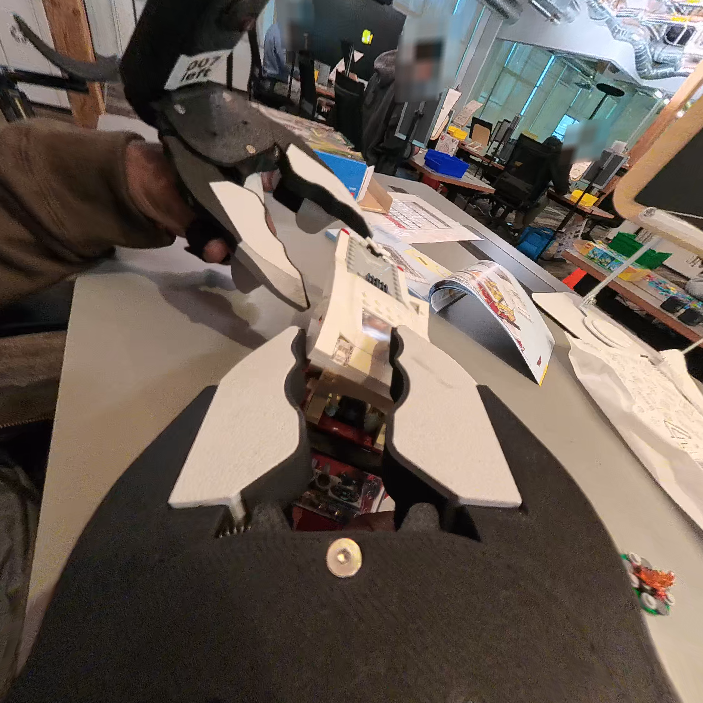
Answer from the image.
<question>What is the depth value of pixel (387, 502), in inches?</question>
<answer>7.3 in.</answer>
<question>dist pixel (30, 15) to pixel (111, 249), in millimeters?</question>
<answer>3810 mm.</answer>
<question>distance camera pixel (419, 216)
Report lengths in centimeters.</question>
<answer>62.8 cm.</answer>
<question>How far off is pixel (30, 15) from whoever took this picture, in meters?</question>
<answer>2.226 m.</answer>
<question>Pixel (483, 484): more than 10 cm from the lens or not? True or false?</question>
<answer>False.</answer>
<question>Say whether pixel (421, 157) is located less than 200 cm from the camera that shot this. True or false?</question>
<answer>False.</answer>
